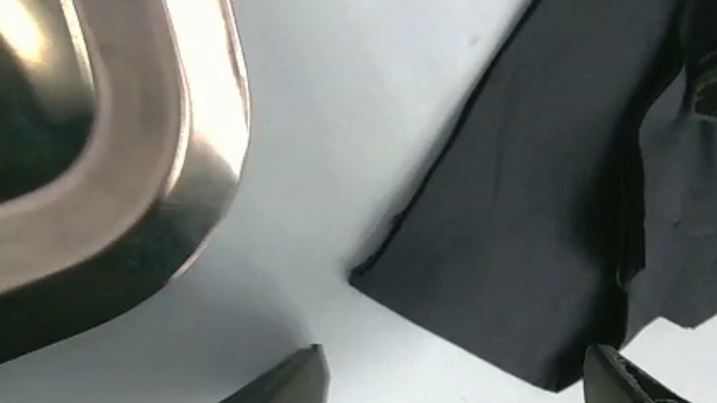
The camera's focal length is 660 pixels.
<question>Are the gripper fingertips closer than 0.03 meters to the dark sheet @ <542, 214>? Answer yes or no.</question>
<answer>No</answer>
